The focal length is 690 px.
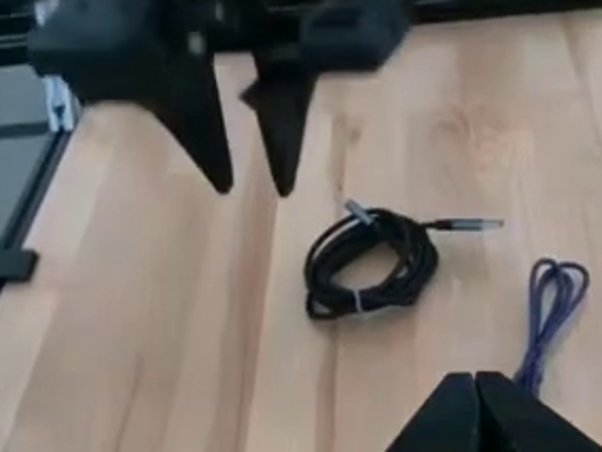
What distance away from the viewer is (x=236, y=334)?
412mm

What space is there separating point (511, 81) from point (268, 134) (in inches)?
10.75

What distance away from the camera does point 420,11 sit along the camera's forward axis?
1.988ft

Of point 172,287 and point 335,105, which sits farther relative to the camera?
point 335,105

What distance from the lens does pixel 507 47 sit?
56.4cm

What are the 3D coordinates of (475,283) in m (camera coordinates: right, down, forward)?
(0.106, 0.034, 0.401)

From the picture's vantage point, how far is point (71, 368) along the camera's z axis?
42.1 cm

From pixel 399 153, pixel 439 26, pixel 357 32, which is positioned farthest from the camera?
pixel 439 26

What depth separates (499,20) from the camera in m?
0.60

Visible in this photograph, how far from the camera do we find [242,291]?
0.43 metres

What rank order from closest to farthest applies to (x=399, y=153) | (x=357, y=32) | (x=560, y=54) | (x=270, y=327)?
(x=357, y=32) < (x=270, y=327) < (x=399, y=153) < (x=560, y=54)

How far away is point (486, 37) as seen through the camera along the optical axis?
582 millimetres

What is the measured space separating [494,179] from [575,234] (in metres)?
0.07

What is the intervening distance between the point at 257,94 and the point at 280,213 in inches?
6.43

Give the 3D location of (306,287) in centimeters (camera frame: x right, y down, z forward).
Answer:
(0.5, 3.8, 42.6)

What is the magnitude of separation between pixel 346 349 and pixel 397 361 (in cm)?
3.1

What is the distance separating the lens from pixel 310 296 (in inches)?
16.15

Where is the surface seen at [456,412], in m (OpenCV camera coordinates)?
(0.020, 0.024, 0.085)

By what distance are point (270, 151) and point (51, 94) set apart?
319mm

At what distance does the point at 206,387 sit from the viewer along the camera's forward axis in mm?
390

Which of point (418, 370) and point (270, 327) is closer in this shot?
point (418, 370)

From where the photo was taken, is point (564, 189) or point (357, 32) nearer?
point (357, 32)

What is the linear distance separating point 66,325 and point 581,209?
1.094 feet
